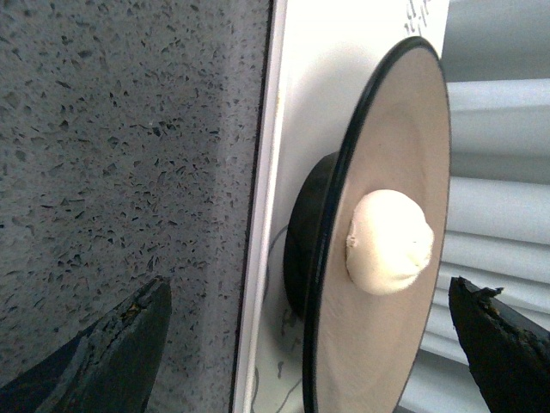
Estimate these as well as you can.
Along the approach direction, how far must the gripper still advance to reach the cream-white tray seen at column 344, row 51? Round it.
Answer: 15 centimeters
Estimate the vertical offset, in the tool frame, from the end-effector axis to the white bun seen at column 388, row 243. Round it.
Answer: down by 3 centimeters
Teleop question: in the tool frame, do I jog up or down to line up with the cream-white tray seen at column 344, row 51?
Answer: up
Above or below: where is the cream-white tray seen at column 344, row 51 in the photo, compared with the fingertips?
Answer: above
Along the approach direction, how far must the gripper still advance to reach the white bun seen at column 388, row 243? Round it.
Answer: 6 centimeters
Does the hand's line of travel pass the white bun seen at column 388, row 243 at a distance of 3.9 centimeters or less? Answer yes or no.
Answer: no
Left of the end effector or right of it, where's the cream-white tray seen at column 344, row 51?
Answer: right
